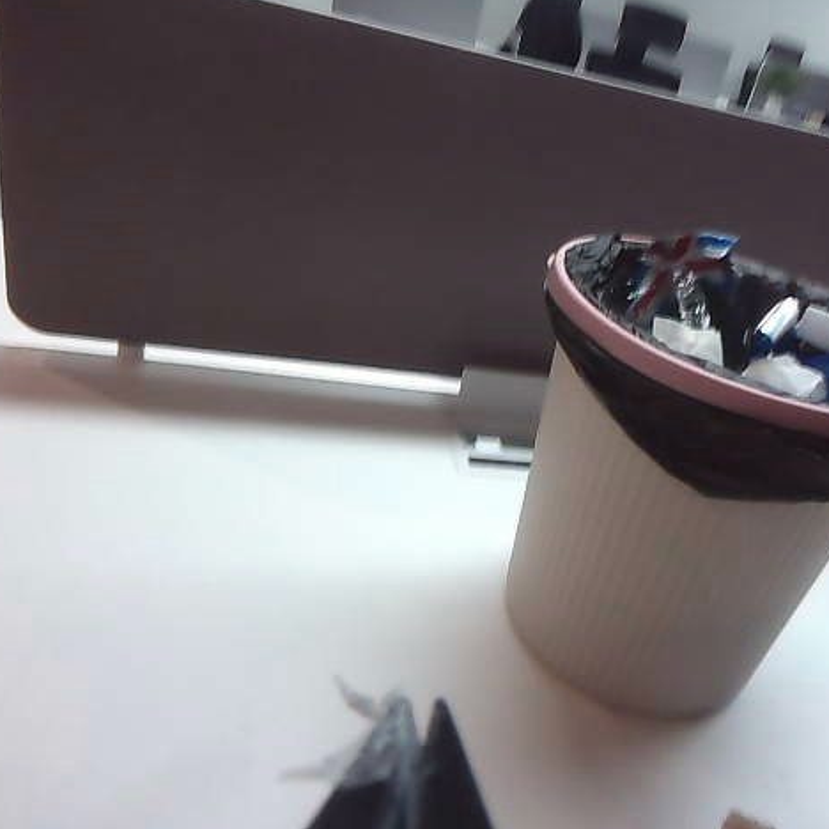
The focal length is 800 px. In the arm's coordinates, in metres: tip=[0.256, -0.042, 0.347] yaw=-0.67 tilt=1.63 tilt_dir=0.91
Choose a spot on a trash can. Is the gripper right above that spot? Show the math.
Trash can: pixel (681, 528)
Going straight down, the gripper lands: below the image
Offset right in the image ≈ 0.146 m
Offset up in the image ≈ 0.308 m
Image right, in the arm's axes = (cos(yaw), sin(yaw)) = (cos(-0.67), sin(-0.67)) = (0.784, -0.621)
Image up, in the arm's axes = (-sin(yaw), cos(yaw)) = (0.621, 0.784)
Move = offset right × image right + offset up × image up = 0.146 × (0.784, -0.621) + 0.308 × (0.621, 0.784) = (0.306, 0.151) m
Goal = tip + move = (0.256, -0.042) + (0.306, 0.151) = (0.562, 0.109) m
Distance to move = √(0.306² + 0.151²) = 0.341 m
Lined up (within 0.02 m)? 0.341 ≥ 0.02, so no
